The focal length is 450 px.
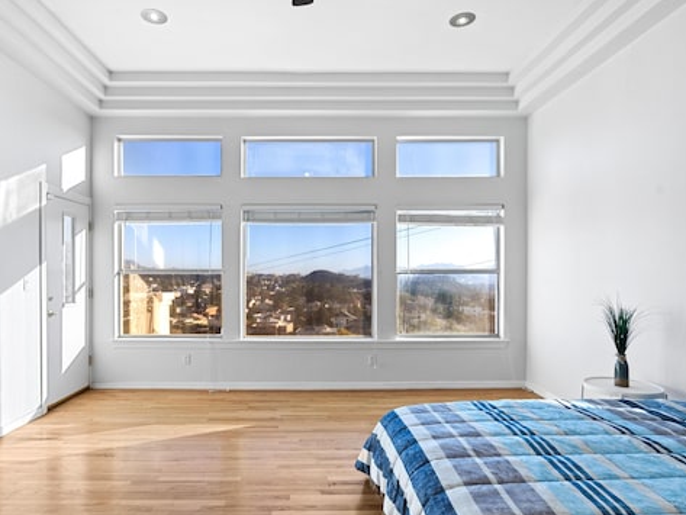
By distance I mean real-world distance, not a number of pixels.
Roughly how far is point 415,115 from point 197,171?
2415 millimetres

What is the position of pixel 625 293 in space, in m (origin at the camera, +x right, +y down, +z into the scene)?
(2.10, 0.28, 3.50)

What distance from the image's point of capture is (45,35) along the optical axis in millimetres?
3467

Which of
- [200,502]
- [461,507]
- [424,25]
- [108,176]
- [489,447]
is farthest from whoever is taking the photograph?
[108,176]

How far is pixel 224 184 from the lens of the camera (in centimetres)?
481

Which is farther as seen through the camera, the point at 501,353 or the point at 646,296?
the point at 501,353

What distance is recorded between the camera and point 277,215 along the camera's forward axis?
4.87 metres

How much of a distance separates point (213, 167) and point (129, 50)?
1349mm

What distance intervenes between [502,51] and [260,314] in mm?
3484

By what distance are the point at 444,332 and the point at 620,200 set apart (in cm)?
215

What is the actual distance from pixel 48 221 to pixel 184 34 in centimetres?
205

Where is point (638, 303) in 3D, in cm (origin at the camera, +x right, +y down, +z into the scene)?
(210, 34, 336)

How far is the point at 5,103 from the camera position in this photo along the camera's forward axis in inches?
133

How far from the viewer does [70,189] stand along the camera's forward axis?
14.0 ft

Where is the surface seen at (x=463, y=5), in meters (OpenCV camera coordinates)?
(0.88, -1.87, 3.47)

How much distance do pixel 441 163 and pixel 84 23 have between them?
11.8 feet

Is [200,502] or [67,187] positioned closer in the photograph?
[200,502]

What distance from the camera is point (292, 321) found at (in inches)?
195

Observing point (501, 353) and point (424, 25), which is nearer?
point (424, 25)

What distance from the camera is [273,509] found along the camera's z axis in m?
2.34

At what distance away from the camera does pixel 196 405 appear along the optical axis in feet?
13.6

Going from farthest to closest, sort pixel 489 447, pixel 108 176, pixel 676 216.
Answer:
pixel 108 176, pixel 676 216, pixel 489 447

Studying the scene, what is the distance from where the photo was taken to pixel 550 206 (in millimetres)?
4578
